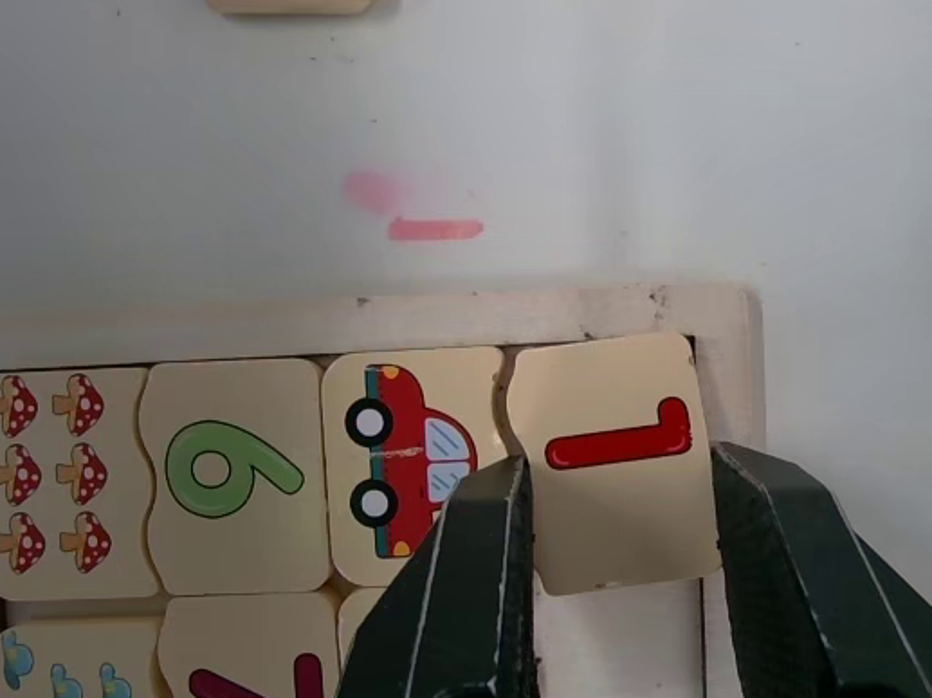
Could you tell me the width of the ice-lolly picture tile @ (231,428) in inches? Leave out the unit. 1.0
